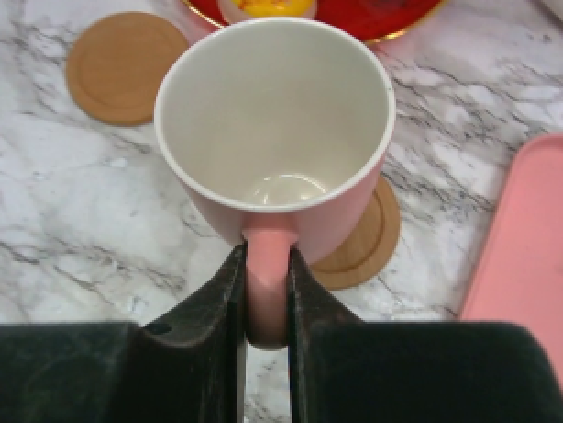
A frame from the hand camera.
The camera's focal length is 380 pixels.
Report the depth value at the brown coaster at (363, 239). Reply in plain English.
Roughly 245 mm from the viewpoint.
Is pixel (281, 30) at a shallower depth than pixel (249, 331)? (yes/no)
no
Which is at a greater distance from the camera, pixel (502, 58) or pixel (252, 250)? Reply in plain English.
My answer is pixel (502, 58).
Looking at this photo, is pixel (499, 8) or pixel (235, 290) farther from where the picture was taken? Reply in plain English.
Farther: pixel (499, 8)
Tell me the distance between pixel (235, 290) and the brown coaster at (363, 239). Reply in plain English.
Straight line: 161 mm.
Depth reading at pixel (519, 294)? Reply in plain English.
Roughly 238 mm from the viewpoint.
